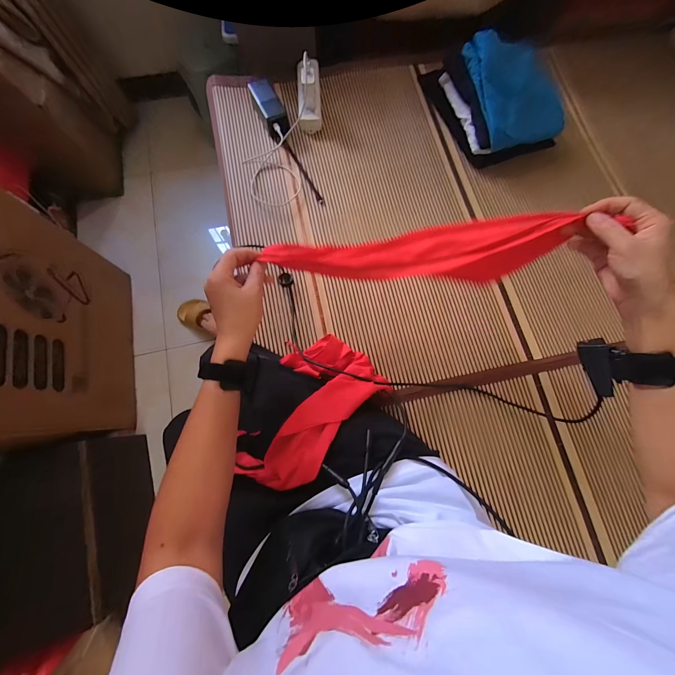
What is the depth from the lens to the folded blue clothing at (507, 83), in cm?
65.7
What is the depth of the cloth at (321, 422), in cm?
48.8
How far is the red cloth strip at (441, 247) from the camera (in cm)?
40.2
